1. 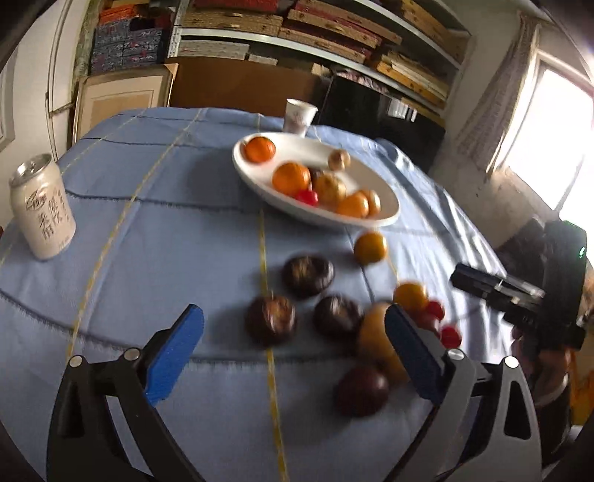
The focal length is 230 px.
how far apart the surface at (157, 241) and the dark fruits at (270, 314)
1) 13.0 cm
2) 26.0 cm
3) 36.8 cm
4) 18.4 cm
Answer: 1
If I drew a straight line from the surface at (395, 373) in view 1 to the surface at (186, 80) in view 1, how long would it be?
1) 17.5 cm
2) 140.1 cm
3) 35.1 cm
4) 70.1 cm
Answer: 2
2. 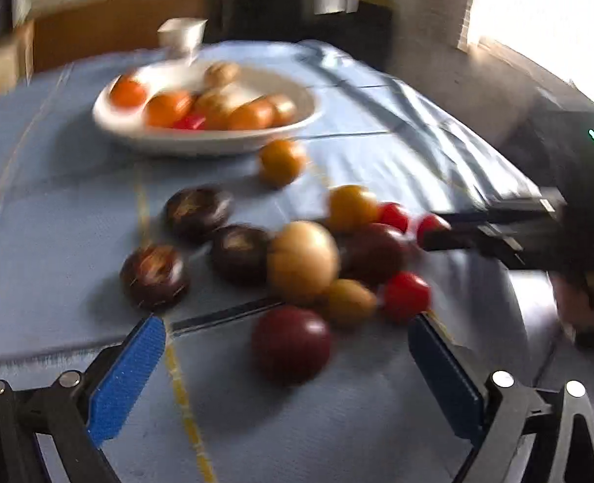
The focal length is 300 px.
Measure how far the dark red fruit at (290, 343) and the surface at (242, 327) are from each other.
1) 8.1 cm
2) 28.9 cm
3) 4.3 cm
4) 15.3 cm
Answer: 3
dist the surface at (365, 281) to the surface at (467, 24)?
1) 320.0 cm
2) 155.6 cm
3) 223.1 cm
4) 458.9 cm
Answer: 2
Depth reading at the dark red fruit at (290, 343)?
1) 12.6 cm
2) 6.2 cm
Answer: 1
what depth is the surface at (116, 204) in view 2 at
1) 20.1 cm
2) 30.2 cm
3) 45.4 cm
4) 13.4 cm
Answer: 1
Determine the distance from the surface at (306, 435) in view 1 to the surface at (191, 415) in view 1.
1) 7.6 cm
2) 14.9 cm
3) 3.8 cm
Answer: 1
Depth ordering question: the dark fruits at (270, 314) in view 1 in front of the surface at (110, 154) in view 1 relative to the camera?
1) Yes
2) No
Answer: 1
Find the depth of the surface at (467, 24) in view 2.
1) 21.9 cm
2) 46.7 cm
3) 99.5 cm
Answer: 3
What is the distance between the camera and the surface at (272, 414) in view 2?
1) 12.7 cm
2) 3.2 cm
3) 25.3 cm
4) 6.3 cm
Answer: 1
